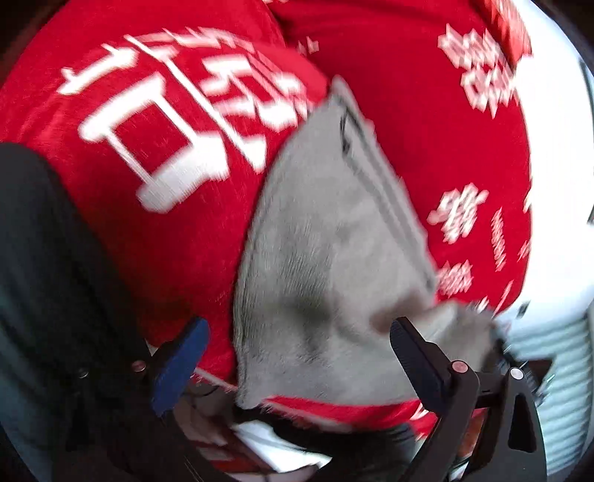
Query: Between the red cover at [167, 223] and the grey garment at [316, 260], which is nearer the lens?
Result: the red cover
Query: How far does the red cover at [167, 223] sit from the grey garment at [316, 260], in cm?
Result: 8.9 cm
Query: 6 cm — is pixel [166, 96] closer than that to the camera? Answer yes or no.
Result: no
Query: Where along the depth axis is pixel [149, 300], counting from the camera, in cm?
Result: 8.8 cm
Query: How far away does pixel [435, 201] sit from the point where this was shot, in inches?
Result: 21.1 in
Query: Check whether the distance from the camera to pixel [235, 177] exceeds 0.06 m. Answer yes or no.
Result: yes
